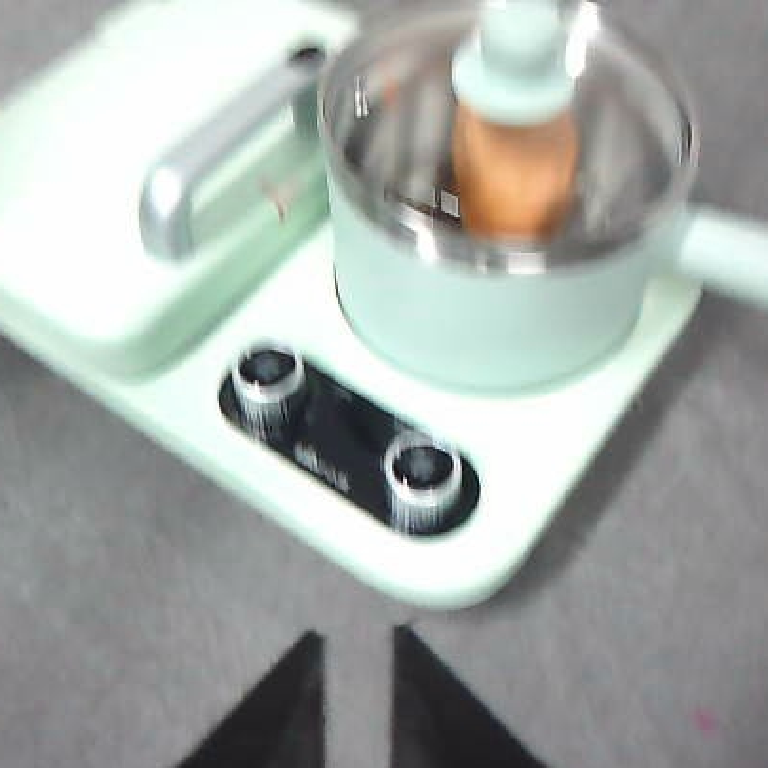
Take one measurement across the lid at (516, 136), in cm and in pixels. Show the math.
True span: about 15.3 cm
Edge pixels: (323, 133), (694, 139)
Span in pixels = sqrt((694 - 323)^2 + (139 - 133)^2) = 371 px
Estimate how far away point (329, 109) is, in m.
0.37
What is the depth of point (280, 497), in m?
0.38
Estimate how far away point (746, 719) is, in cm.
37.4
